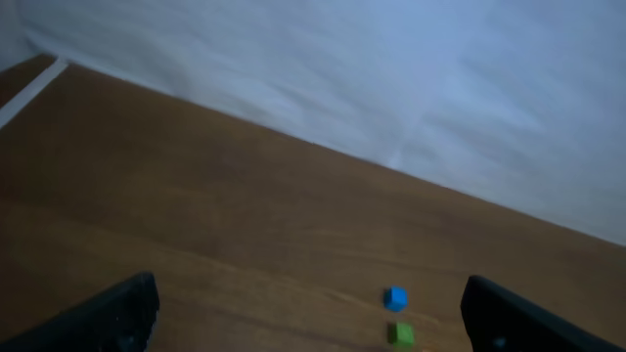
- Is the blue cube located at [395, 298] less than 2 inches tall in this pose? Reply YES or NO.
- YES
